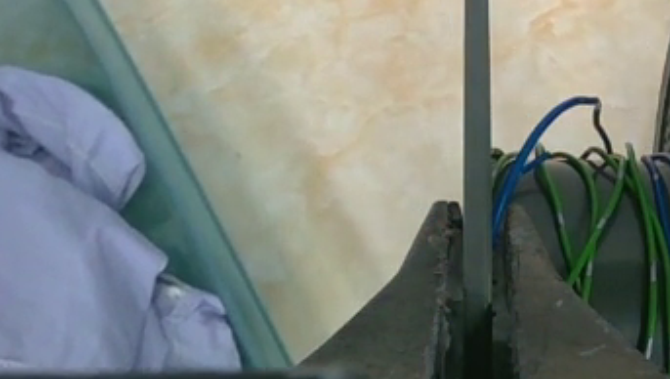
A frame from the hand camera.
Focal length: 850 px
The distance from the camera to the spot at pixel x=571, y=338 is 8.7 centimetres.
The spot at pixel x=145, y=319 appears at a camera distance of 41.2 centimetres.
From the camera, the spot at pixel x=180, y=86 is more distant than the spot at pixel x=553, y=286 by 40.0 centimetres.
